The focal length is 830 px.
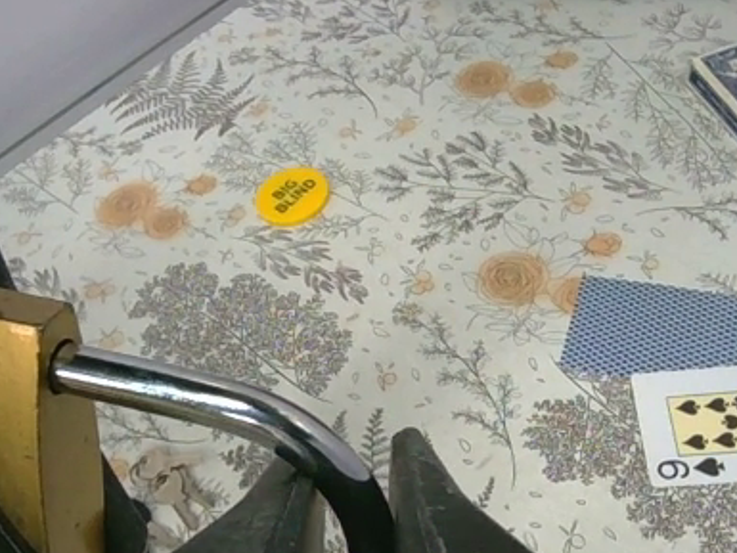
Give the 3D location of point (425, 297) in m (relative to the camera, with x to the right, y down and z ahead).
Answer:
(0.033, 0.013, 0.480)

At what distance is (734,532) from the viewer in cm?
36.0

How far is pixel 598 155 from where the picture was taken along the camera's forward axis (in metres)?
0.525

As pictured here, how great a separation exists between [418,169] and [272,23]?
228 millimetres

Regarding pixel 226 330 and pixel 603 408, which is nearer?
pixel 603 408

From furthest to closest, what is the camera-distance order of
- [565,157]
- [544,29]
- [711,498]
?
[544,29] → [565,157] → [711,498]

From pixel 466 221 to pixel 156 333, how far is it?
0.202 meters

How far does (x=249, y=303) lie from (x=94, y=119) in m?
0.253

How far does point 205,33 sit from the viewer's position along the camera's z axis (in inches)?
27.84

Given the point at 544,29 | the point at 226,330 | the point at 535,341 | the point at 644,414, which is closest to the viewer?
the point at 644,414

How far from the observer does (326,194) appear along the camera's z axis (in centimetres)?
54.9

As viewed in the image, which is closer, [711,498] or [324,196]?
[711,498]

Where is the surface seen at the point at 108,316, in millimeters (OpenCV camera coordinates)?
(-165, 26, 522)

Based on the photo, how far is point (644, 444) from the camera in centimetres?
39.5

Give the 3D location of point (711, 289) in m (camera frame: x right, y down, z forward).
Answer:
(0.183, 0.008, 0.445)

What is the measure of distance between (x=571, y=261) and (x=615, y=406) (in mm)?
98

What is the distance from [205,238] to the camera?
0.548 meters

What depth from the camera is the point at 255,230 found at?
0.544 m

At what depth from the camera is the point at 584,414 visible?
0.411 m

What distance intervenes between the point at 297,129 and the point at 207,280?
5.56 inches

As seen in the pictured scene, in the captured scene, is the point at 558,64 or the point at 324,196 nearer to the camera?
the point at 324,196

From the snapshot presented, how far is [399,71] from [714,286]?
0.284 m

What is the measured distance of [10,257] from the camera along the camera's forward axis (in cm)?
57.6
